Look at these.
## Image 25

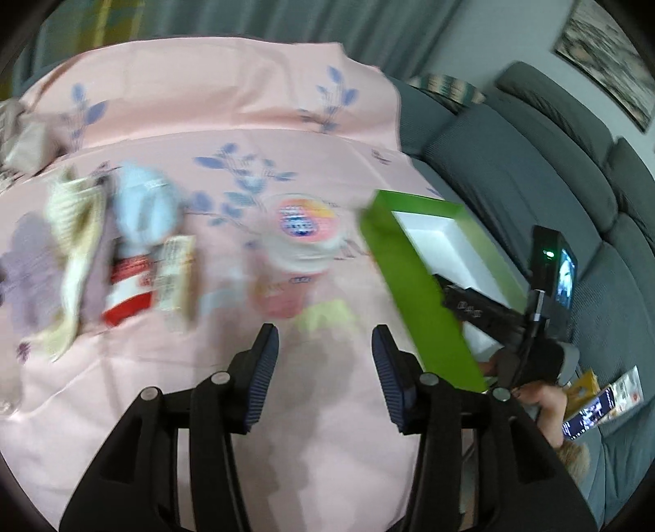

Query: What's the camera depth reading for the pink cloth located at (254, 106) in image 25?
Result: 0.453 m
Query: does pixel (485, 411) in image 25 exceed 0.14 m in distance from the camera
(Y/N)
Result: N
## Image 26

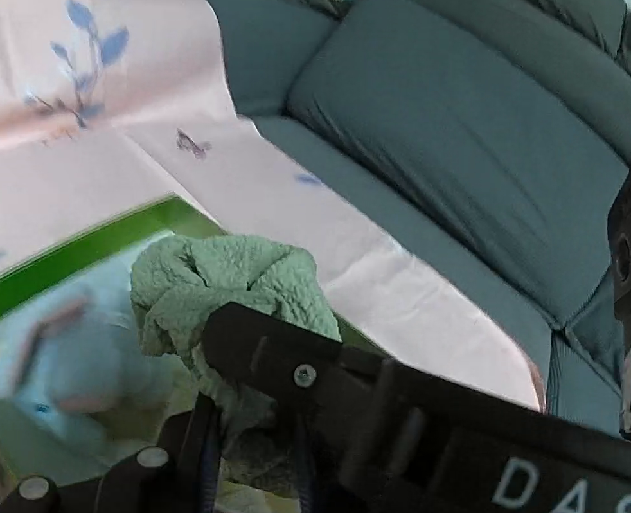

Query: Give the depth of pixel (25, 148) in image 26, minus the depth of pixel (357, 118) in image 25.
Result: -0.213 m
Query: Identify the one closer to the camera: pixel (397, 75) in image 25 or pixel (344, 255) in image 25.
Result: Pixel (344, 255) in image 25
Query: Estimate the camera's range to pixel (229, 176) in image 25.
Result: 0.335 m
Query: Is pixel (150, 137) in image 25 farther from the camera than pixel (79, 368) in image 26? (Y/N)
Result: Y
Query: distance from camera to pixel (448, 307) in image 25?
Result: 0.195 m
